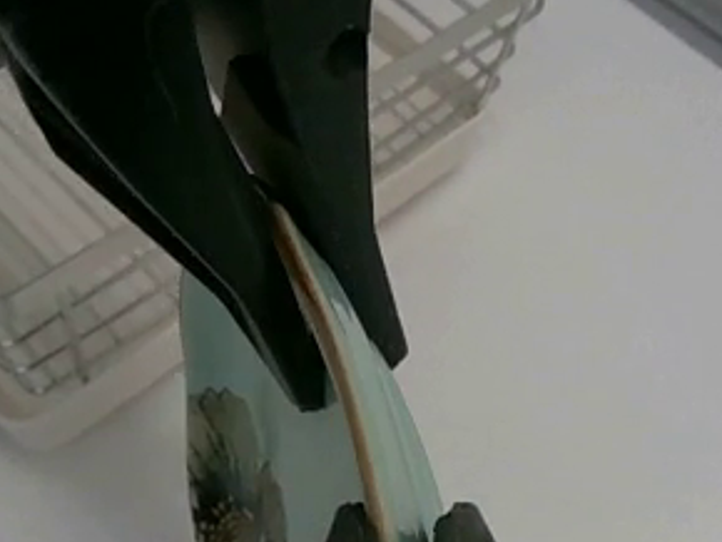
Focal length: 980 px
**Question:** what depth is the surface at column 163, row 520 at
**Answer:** 422 mm

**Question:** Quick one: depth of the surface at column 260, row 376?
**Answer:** 213 mm

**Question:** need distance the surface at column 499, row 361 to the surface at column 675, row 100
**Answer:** 221 mm

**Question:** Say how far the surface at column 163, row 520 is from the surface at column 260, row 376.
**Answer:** 235 mm

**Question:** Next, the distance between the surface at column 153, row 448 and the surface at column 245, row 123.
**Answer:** 302 mm

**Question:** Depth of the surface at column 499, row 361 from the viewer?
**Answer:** 476 mm

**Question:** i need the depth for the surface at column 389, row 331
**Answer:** 196 mm

